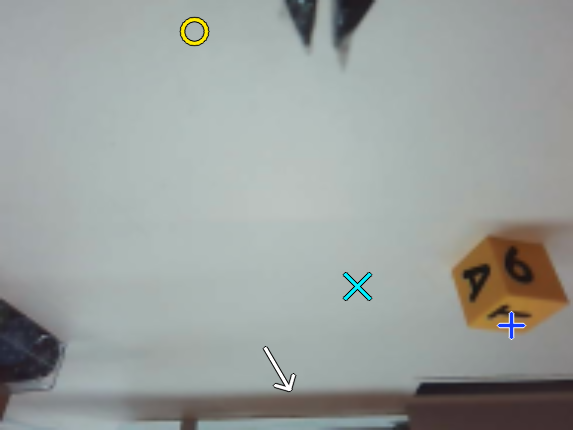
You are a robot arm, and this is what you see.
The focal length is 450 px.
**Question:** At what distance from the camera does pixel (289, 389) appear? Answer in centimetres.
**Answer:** around 59.8 cm

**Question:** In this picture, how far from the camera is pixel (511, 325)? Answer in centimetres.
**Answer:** around 34.6 cm

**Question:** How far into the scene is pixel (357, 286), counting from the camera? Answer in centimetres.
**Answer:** around 39.6 cm

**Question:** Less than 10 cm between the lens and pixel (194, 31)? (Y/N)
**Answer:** N

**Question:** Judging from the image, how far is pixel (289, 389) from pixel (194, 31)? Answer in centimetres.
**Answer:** around 50.1 cm

